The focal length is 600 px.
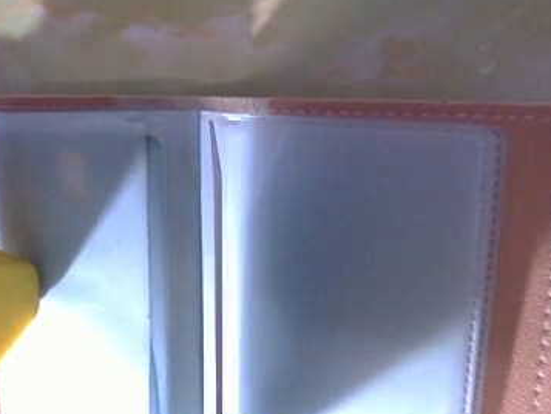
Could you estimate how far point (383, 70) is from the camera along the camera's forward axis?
12.3cm

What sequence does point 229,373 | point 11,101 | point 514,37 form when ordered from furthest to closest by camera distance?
point 11,101 → point 229,373 → point 514,37

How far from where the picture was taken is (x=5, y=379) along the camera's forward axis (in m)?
0.17

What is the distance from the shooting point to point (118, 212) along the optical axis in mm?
139

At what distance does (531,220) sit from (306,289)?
43mm

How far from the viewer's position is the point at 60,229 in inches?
5.82

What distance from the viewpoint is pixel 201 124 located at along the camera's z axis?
0.13 metres

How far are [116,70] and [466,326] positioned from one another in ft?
0.33

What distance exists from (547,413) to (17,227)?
0.13 m

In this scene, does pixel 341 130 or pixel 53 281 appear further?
pixel 53 281

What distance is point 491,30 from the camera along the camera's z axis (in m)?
0.12

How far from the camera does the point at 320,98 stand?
0.13m

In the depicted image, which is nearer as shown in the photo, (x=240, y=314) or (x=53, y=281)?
(x=240, y=314)

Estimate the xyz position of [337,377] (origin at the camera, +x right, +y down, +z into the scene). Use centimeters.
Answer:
(1.2, 3.5, 12.5)

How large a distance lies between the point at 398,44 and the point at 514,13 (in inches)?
0.81

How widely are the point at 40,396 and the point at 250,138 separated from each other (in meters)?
0.10

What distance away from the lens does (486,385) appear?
0.12 metres

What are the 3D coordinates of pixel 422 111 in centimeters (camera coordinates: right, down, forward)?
(2.8, -1.8, 11.8)

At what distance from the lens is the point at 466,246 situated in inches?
4.46

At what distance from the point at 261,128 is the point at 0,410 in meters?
0.12

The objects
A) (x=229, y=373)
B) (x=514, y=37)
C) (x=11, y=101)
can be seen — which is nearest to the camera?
(x=514, y=37)

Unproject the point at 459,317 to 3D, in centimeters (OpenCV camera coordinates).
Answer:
(3.4, 2.1, 11.5)

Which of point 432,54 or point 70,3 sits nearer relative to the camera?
point 432,54
